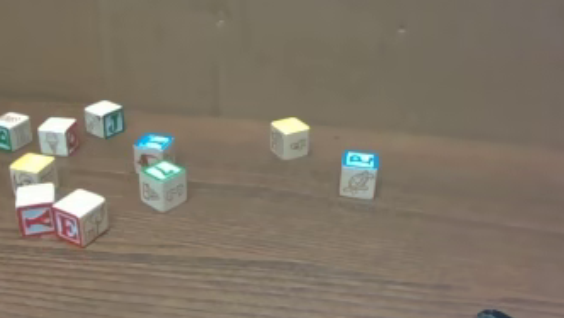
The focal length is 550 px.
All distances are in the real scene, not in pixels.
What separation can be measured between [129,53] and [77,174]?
0.608ft

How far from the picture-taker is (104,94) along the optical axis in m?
0.660

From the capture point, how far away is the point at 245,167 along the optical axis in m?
0.538

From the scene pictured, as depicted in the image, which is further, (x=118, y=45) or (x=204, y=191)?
(x=118, y=45)

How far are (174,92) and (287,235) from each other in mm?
278

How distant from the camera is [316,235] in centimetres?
44.4

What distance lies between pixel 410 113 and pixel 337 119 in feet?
0.251

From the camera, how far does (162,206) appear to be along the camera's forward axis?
457mm

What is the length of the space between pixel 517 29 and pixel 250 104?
0.277 metres

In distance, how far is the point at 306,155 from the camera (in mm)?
565

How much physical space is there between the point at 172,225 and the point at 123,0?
0.295 m

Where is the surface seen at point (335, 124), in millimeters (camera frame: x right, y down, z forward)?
(57, -39, 629)

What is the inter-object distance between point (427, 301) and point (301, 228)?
0.109 metres

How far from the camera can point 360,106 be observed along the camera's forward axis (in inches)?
24.20

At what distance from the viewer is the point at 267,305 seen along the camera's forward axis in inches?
14.62

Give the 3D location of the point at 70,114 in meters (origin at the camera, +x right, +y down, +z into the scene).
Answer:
(-0.255, -0.053, 0.635)

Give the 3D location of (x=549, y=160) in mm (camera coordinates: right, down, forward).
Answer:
(257, 0, 578)

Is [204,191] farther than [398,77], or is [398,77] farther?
[398,77]

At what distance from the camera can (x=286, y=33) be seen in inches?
23.19

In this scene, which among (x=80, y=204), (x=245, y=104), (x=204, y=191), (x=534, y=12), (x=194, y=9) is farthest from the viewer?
(x=245, y=104)

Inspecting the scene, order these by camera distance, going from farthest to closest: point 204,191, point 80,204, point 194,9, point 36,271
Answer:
point 194,9, point 204,191, point 80,204, point 36,271

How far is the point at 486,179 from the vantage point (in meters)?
0.537
